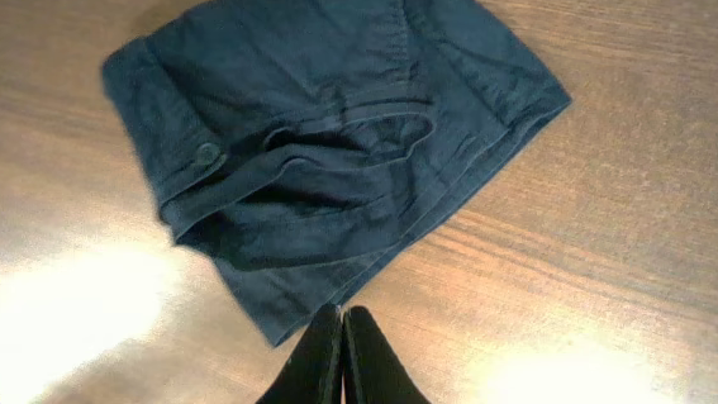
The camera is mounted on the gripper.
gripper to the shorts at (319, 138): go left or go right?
left
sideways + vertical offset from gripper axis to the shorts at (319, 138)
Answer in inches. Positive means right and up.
(-0.8, -1.8)
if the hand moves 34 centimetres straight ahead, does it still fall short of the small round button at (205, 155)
No
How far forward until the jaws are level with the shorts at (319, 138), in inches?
10.0
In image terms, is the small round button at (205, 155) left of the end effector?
Yes
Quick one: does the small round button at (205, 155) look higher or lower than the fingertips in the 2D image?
Higher
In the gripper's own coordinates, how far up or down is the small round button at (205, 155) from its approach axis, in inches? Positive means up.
-2.1
